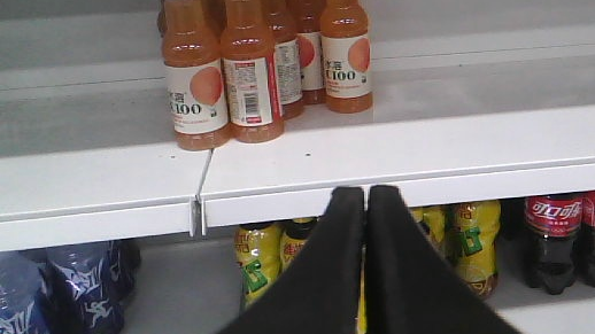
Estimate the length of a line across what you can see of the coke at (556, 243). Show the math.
Real span ≈ 6.3 cm
Opposite edges: (528, 243), (574, 244)
Span in pixels = √((574 − 528)² + (244 − 243)²) = 46 px
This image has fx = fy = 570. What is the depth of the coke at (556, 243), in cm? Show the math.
Distance from the camera = focal length × real span / span in pixels = 570 × 6.3 / 46 = 78.1 cm
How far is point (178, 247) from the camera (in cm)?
98.6
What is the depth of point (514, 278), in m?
0.877
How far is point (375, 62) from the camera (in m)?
0.917
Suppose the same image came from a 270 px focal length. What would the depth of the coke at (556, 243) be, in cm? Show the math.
Distance from the camera = focal length × real span / span in pixels = 270 × 6.3 / 46 = 37.0 cm
